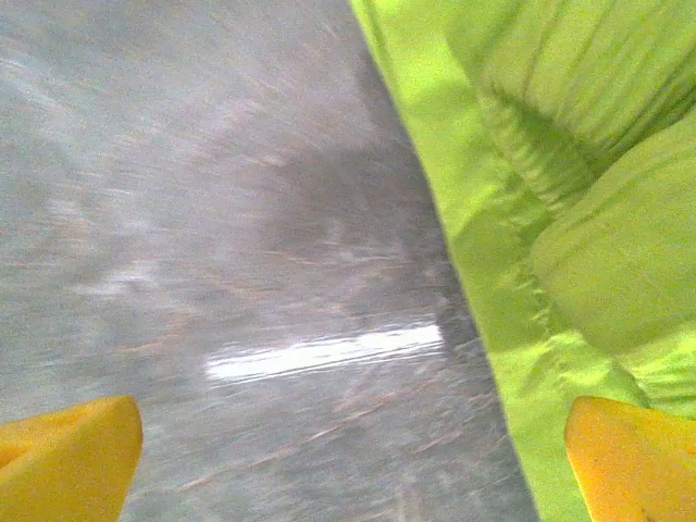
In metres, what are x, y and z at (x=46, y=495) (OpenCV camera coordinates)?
(-0.048, 0.038, 0.067)

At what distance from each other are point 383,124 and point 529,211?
0.047m

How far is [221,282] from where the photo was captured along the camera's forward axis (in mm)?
145

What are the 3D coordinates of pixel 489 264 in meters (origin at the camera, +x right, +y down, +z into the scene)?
(0.041, 0.002, 0.125)

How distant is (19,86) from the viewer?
0.128m

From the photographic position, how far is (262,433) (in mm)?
169

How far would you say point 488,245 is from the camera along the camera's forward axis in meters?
0.123

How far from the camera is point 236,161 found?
128 mm

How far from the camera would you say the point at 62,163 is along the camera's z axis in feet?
0.447

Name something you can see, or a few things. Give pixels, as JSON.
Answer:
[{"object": "green fabric", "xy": [566, 218]}]

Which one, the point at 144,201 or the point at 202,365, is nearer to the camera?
the point at 144,201

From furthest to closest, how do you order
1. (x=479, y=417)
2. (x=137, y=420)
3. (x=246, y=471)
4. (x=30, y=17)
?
(x=246, y=471), (x=479, y=417), (x=30, y=17), (x=137, y=420)

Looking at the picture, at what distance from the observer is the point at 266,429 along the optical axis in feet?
0.549

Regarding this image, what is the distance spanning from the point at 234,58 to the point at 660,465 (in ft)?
0.427

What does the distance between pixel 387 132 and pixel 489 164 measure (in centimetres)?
3.0

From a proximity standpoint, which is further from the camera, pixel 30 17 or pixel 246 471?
pixel 246 471

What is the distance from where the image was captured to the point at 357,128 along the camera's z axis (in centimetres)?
12.0

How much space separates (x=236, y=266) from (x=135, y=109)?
0.185 feet
